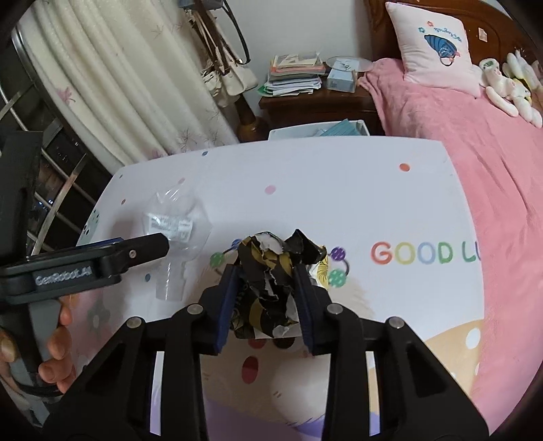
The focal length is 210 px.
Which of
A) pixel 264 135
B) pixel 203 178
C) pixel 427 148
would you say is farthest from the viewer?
pixel 264 135

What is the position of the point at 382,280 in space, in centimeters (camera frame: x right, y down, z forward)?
(9.7, 5.6, 14.9)

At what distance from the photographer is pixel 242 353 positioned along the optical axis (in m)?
0.149

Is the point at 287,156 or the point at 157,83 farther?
the point at 157,83

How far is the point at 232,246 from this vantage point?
214 millimetres

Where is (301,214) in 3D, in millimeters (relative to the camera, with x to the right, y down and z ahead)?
(35, 1, 211)

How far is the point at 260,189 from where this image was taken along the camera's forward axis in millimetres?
247

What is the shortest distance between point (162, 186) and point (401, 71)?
917 millimetres

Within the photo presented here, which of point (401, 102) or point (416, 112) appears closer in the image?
point (416, 112)

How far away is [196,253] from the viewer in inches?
8.80

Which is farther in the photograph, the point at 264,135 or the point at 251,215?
the point at 264,135

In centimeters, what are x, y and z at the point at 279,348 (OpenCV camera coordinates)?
(1.0, 11.0, 14.4)

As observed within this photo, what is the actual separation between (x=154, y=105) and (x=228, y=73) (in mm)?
349

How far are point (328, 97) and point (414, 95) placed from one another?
0.334 meters

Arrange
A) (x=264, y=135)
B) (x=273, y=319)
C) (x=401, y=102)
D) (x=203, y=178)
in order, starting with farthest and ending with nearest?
(x=264, y=135), (x=401, y=102), (x=203, y=178), (x=273, y=319)

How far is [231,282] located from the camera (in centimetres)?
9.7

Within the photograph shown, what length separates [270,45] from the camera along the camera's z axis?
845 millimetres

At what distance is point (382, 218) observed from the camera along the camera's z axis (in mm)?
180

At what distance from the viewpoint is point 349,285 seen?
0.518 ft

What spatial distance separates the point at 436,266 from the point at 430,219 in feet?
0.161

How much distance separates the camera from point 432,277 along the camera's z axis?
0.434ft

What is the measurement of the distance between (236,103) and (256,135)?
0.714ft

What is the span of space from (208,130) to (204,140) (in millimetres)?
50
